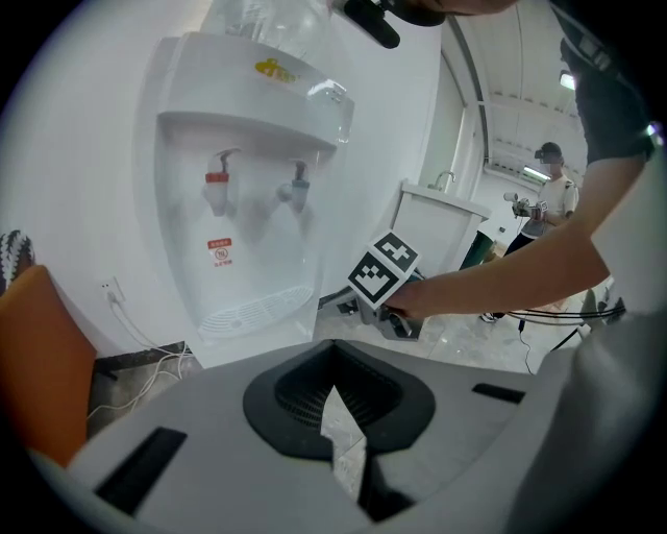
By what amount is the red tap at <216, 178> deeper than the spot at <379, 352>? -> My estimate is 0.038 metres.
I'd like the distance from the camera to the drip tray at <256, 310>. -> I'd say 0.269 metres.
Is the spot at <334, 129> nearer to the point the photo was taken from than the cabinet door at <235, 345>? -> Yes.
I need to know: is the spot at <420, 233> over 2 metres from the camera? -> No.
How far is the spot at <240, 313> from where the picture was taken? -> Looks like 0.251 metres.
